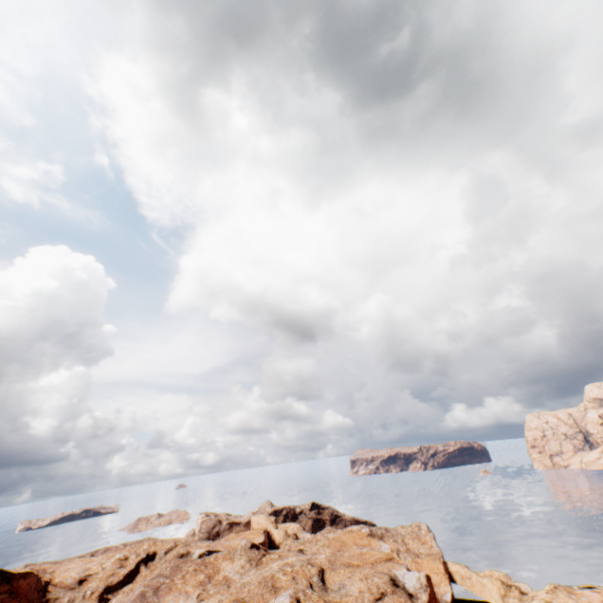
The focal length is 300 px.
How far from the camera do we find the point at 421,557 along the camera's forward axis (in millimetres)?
54031

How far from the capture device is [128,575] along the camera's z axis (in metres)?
50.4

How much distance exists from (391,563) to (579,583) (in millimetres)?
40185

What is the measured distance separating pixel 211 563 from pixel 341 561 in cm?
2150

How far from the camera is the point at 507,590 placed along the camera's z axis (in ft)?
145

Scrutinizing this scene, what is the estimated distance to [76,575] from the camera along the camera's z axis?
5062 cm

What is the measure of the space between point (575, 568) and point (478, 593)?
25887mm

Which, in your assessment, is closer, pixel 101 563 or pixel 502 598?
pixel 502 598

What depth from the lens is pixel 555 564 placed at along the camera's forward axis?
5780 centimetres

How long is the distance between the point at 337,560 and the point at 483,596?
24.3 metres

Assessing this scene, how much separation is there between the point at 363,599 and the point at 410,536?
3746cm

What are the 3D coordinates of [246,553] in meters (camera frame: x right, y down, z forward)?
(-9.04, 42.84, 49.38)

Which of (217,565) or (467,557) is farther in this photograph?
(467,557)

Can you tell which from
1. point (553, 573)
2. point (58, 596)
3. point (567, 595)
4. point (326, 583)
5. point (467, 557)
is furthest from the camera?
point (467, 557)

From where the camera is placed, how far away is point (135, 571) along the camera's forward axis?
52.0 m

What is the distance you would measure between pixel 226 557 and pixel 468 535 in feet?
216

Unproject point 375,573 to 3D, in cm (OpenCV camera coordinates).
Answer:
(859, 3210, 3430)

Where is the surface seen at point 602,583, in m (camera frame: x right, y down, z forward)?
(50.32, 48.25, 49.67)

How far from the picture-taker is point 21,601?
35455 millimetres

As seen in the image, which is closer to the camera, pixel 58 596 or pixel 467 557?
pixel 58 596

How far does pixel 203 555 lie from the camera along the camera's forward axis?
50236 millimetres

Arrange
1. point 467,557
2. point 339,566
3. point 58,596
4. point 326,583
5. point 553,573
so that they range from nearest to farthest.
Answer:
point 326,583
point 339,566
point 58,596
point 553,573
point 467,557

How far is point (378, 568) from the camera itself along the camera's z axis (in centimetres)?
3545
